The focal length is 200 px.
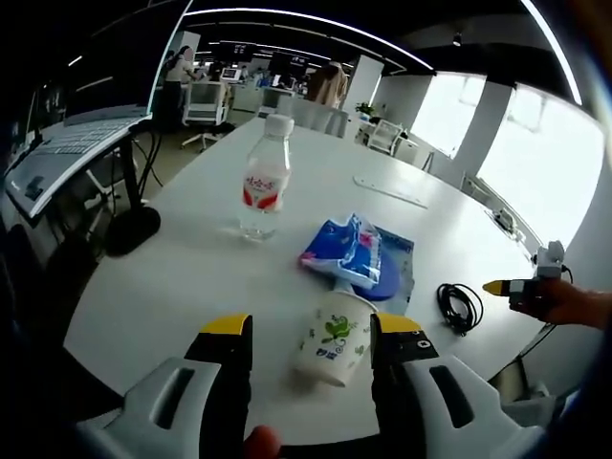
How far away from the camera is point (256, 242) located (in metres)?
0.286

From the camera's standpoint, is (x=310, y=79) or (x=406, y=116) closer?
(x=310, y=79)

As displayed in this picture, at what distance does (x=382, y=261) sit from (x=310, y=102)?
108.8 cm

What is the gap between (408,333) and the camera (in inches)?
3.27

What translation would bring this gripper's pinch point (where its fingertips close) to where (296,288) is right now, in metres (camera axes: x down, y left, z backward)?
(0.026, 0.017, -0.122)

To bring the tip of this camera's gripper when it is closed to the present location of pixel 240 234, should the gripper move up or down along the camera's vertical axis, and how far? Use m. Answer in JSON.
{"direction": "up", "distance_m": 0.040}

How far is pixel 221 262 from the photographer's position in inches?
9.46

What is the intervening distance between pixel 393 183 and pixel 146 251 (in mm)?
752

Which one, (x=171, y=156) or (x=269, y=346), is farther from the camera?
(x=171, y=156)

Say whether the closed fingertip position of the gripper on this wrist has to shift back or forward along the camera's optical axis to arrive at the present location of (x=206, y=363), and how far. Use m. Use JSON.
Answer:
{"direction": "back", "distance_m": 0.067}

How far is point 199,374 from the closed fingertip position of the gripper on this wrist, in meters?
0.084

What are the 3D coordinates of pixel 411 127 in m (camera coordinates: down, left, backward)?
(-2.299, -2.284, -3.824)

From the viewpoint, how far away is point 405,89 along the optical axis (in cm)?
409.5

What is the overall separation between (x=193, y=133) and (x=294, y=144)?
2.791m

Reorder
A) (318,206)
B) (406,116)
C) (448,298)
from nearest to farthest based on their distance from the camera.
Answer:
(448,298)
(318,206)
(406,116)

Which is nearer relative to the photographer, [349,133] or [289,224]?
[289,224]

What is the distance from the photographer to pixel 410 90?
3.889 m

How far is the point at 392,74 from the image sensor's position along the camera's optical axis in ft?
15.213

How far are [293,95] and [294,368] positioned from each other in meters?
2.739

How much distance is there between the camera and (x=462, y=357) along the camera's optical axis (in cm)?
20.5

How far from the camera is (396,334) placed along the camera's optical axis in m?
0.084

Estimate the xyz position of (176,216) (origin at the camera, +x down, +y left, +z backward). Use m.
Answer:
(-0.018, 0.217, -0.270)

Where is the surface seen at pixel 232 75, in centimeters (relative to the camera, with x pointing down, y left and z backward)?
(-248.6, 129.1, -240.4)

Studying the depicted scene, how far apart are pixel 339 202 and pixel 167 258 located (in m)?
0.362

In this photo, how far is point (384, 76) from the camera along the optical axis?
16.690ft

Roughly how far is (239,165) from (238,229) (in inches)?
9.11

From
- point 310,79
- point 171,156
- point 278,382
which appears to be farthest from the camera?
point 310,79
